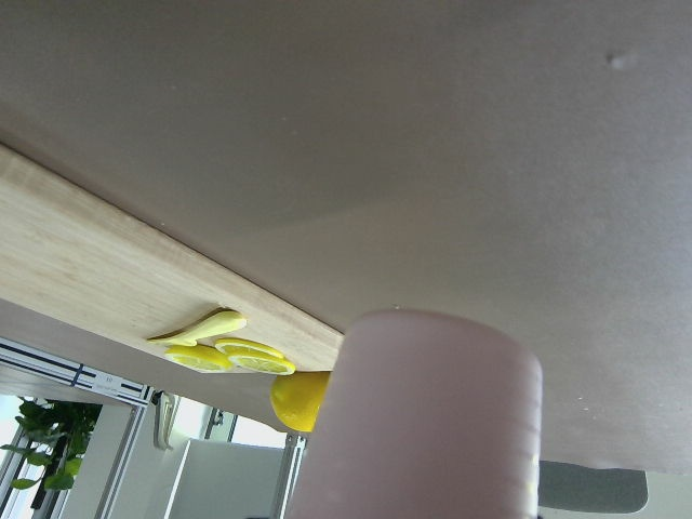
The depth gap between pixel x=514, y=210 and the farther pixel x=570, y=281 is 1.9 in.
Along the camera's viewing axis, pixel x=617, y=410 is 18.1 in out.
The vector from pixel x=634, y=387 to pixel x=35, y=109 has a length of 17.1 in.
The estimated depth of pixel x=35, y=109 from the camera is 8.0 in.
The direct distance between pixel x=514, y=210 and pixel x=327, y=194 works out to 3.1 in.
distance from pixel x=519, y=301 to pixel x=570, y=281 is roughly 1.4 in
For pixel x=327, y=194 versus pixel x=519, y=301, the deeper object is pixel x=519, y=301.
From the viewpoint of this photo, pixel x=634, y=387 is 15.5 in away.
